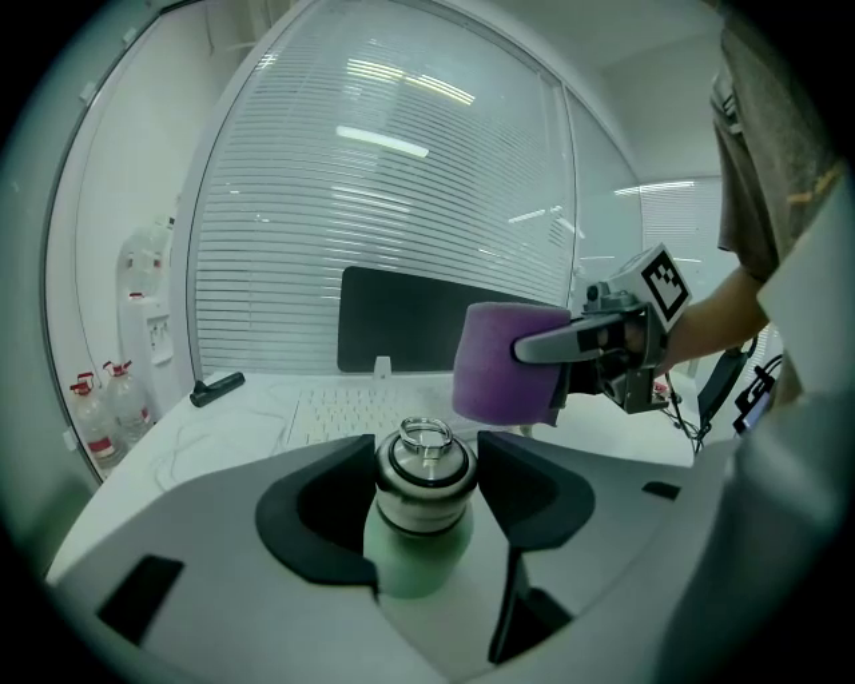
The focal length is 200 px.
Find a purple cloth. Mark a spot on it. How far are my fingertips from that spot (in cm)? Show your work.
Where the fingertips would meet: pixel (440, 431), depth: about 11.0 cm
Purple cloth: pixel (497, 390), depth: about 19.2 cm
Ahead = object depth - fingertip depth = 19.2 - 11.0 = 8.2 cm
Right of the fingertips: about 6.3 cm
Down from the fingertips: about -0.1 cm
Total distance = sqrt(ahead^2 + right^2 + down^2) = sqrt(8.2^2 + 6.3^2 + (-0.1)^2) = 10.3 cm
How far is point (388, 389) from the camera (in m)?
0.42
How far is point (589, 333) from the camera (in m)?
0.14
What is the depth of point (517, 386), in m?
0.19
